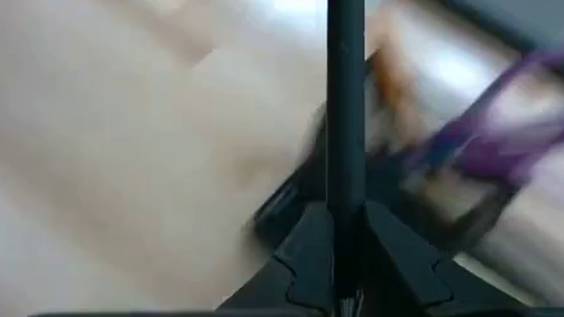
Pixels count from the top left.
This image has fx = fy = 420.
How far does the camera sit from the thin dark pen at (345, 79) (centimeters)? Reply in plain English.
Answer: Its depth is about 10.6 cm.
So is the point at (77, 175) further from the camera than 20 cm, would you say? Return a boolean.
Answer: True
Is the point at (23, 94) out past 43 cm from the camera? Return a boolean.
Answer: False
